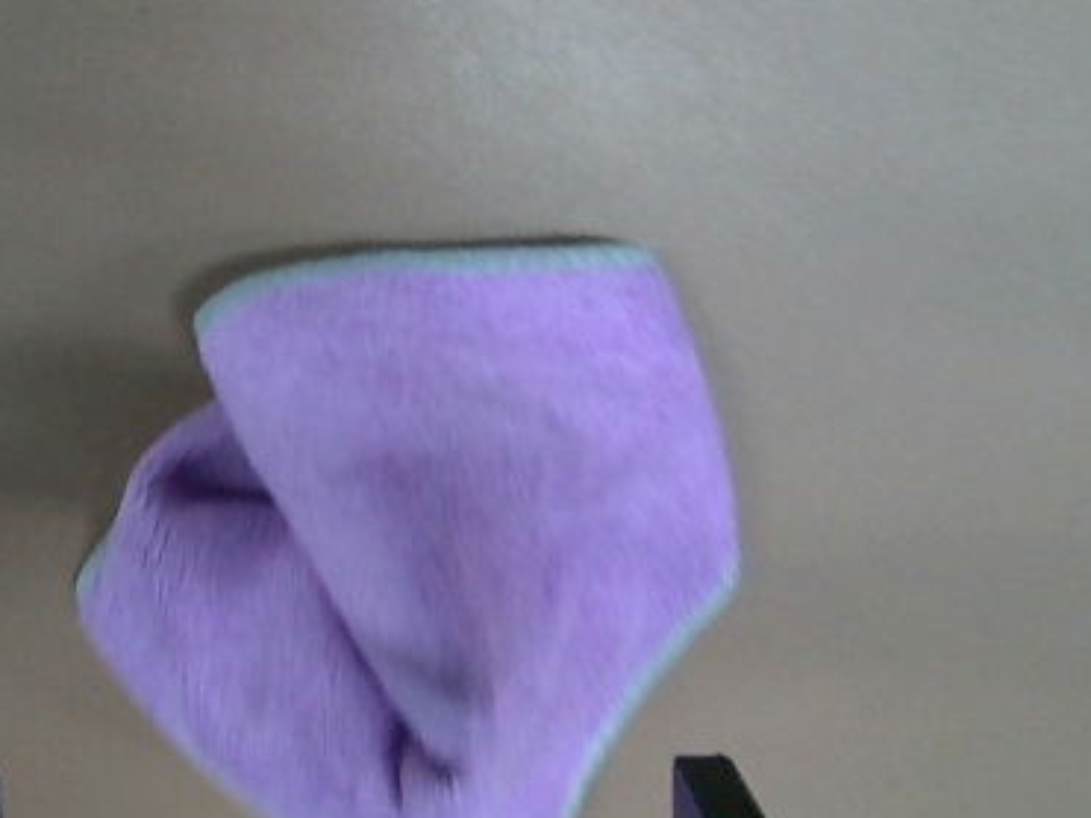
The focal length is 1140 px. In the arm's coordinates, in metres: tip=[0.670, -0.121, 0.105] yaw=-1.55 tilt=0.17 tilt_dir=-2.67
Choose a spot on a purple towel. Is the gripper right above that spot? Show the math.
Purple towel: pixel (395, 584)
Spot straight below the gripper: (336, 584)
Gap right in the picture ≈ 0.011 m
Gap up in the picture ≈ 0.001 m
Picture right, in the arm's axes = (cos(yaw), sin(yaw)) = (cos(-1.55), sin(-1.55)) = (0.021, -1.000)
Picture up, in the arm's axes = (-sin(yaw), cos(yaw)) = (1.000, 0.021)
Move = gap right · picture right + gap up · picture up = 0.011 · (0.021, -1.000) + 0.001 · (1.000, 0.021) = (0.001, -0.011) m
Target = tip + move = (0.670, -0.121) + (0.001, -0.011) = (0.671, -0.132) m
Length of the move = √(0.001² + (-0.011)²) = 0.011 m
Lined up (within 0.02 m)? 0.011 < 0.02, so yes
